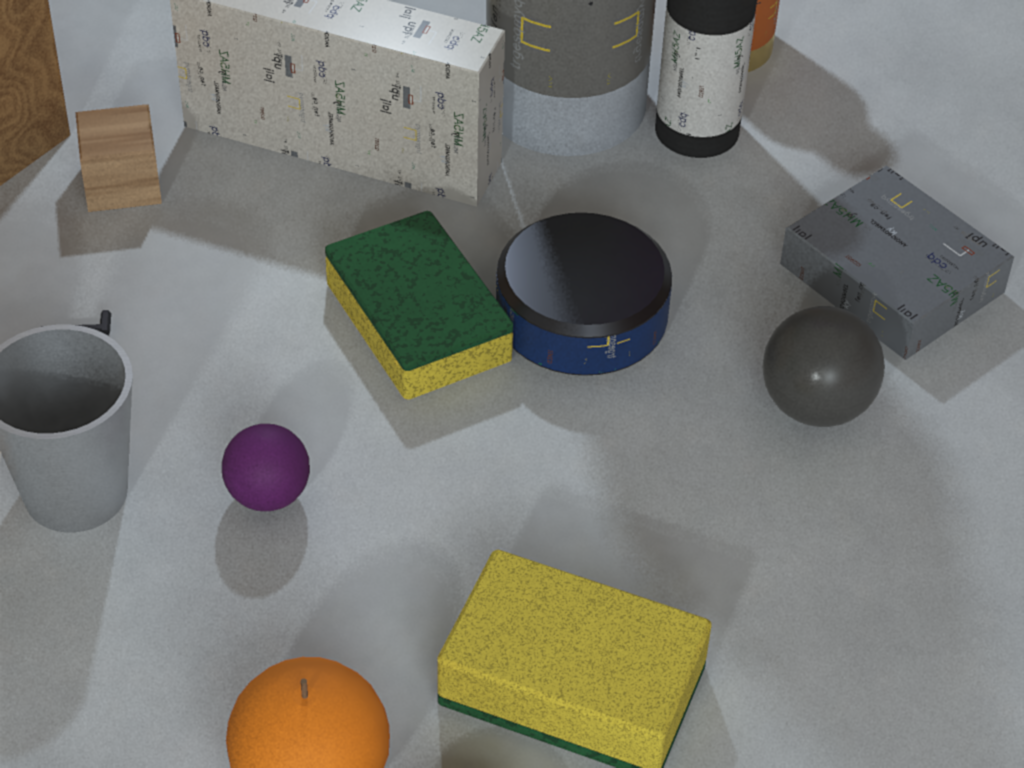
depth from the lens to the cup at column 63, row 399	99 cm
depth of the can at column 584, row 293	105 cm
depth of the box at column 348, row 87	111 cm
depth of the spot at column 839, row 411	101 cm
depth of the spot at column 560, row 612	92 cm
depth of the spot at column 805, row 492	102 cm
